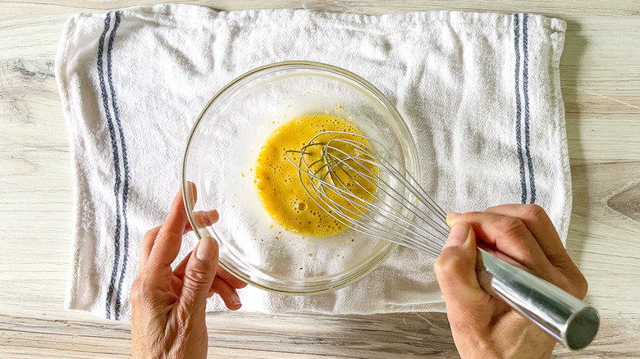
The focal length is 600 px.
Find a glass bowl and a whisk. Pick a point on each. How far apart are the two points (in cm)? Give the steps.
Glass bowl: pixel (236, 163), depth ≈ 51.3 cm
Whisk: pixel (423, 224), depth ≈ 50.4 cm
Gap in the image plane ≈ 16.7 cm
Depth gap = 51.3 - 50.4 = 0.9 cm
Straight-line distance = sqrt(gap in the image plane^2 + depth gap^2) = sqrt(16.7^2 + 0.9^2) = 16.7 cm
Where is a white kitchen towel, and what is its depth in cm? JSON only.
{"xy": [400, 54], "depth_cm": 51.4}
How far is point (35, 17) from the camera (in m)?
0.536
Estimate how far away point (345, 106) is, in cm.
51.4
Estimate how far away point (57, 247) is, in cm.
53.4
